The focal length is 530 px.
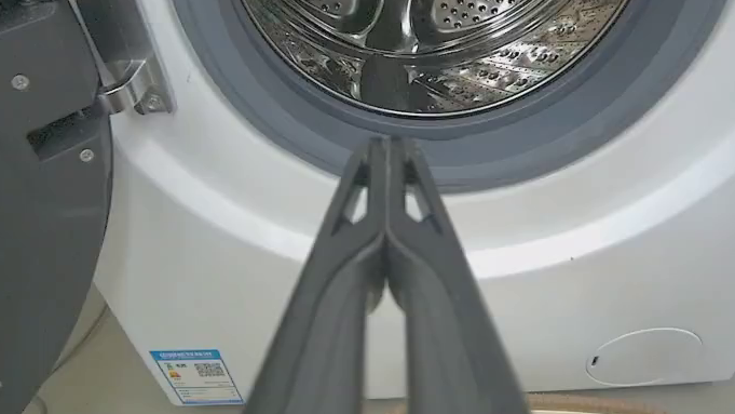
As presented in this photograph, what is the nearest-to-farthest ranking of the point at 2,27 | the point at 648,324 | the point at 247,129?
1. the point at 2,27
2. the point at 247,129
3. the point at 648,324

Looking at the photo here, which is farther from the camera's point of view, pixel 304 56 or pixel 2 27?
pixel 304 56

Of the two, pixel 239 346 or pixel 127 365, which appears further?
pixel 127 365

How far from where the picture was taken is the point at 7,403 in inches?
14.11

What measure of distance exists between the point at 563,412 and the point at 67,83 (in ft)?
1.442

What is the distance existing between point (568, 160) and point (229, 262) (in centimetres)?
28.0

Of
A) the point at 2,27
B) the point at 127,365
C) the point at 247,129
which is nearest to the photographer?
the point at 2,27

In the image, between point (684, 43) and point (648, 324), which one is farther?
point (648, 324)

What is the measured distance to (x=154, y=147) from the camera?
1.270 feet

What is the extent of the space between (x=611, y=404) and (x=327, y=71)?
0.366 m

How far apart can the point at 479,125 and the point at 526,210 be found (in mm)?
79

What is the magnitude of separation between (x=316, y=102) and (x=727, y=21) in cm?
30.3

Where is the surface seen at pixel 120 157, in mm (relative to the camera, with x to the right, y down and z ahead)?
(-173, -35, 377)

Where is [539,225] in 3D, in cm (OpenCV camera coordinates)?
(14.1, 1.5, 43.8)

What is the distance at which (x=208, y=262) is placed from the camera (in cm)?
45.0

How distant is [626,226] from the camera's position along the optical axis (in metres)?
0.419

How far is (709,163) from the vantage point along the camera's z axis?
0.380 metres

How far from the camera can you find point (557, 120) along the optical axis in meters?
0.394

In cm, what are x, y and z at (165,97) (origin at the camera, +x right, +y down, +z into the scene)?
(-13.7, -7.4, 35.8)

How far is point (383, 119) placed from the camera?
1.503ft

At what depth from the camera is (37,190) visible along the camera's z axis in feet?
0.999

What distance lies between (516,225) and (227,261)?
0.782 ft

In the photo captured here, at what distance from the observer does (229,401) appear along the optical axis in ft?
2.036
